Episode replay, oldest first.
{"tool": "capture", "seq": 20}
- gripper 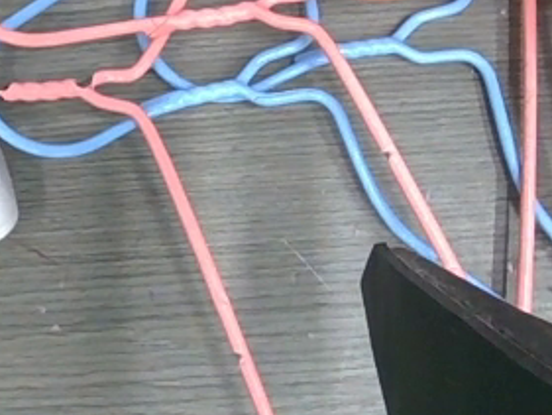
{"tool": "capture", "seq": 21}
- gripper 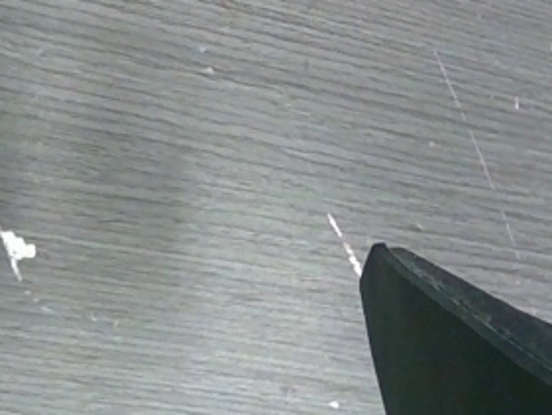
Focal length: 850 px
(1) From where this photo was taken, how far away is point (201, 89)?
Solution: Approx. 25.0 cm.
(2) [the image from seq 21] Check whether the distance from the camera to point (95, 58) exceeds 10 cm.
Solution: Yes.
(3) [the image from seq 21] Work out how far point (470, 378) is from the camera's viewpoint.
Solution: Approx. 10.9 cm.
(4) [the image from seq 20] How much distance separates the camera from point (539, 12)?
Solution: Approx. 27.6 cm.
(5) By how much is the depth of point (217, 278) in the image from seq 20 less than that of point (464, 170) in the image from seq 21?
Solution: 4.0 cm.
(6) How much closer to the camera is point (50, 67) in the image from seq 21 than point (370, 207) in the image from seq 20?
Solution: 3.5 cm.
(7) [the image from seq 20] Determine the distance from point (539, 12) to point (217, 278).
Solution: Approx. 13.0 cm.
